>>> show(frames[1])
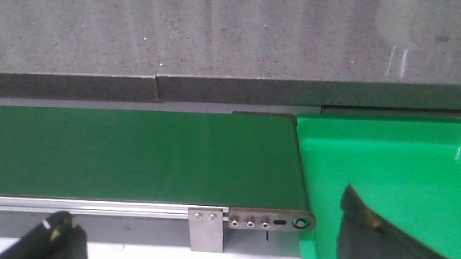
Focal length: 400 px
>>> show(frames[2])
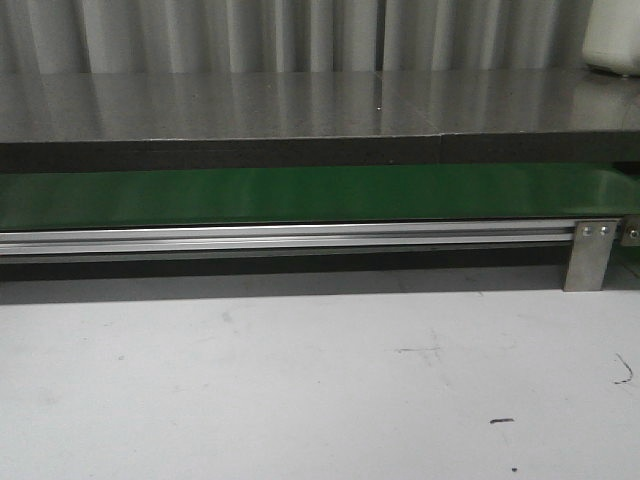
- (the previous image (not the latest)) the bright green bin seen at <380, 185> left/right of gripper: right
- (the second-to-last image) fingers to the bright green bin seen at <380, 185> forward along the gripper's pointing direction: 0.337 m
